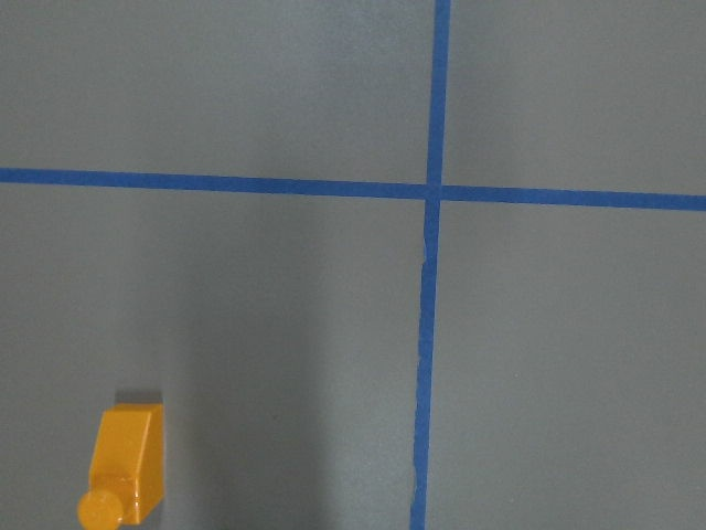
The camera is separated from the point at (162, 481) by 13.3 inches.
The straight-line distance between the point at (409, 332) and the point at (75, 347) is 8.8 inches.
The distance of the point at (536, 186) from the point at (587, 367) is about 4.8 inches.
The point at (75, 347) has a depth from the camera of 13.4 inches.
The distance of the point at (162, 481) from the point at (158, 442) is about 1.1 inches.
